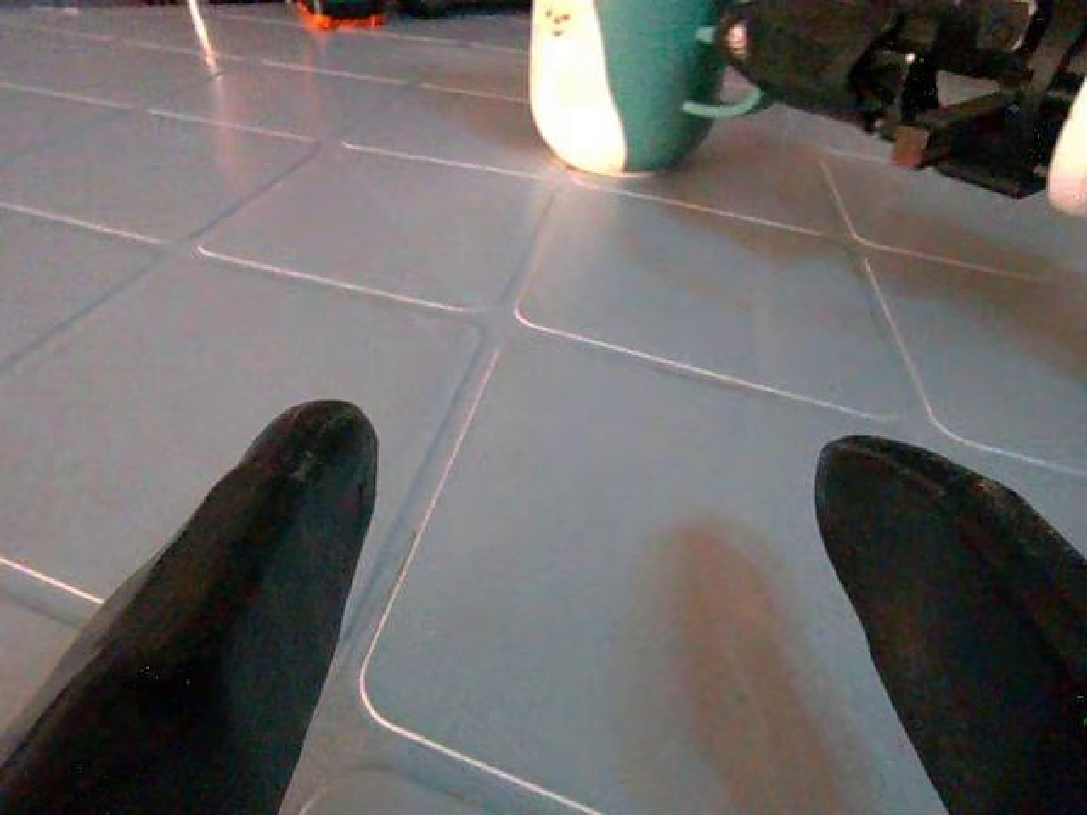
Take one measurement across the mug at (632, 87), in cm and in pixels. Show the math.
Real size ≈ 7.0 cm
Opposite edges: (530, 87), (719, 87)
Size in the image = 719 - 530 = 189 px
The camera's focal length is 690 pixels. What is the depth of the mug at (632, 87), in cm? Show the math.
Depth = focal length * real size / size in the image = 690 * 7.0 / 189 = 25.6 cm
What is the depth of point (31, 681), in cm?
9.6
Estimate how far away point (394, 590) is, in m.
0.113
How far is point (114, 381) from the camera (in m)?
0.154
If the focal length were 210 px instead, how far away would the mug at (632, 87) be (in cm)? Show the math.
Depth = focal length * real size / size in the image = 210 * 7.0 / 189 = 7.8 cm
